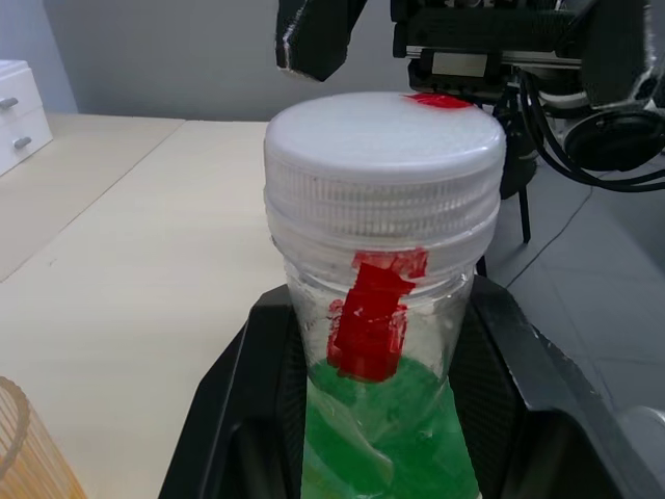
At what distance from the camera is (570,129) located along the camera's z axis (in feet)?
0.89

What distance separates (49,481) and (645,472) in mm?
173

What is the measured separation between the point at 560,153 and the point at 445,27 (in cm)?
18.4

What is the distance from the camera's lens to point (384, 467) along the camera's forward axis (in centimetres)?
8.8

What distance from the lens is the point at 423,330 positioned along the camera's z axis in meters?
0.07

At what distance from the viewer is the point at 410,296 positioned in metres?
0.06

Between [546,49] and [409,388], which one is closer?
[409,388]

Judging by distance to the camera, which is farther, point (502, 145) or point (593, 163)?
point (593, 163)

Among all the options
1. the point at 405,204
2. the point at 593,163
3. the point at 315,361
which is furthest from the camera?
the point at 593,163

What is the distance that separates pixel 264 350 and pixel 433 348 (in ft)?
0.09

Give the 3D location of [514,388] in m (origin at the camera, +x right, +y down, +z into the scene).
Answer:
(0.026, 0.020, 0.057)

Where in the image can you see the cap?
(384,155)

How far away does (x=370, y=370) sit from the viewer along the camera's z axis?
0.226 ft

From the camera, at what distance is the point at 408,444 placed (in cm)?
8.5

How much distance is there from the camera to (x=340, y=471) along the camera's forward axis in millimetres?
91

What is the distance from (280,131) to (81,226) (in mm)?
412

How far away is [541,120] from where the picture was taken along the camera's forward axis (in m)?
0.26

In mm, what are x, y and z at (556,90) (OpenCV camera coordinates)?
(138, -94, 250)
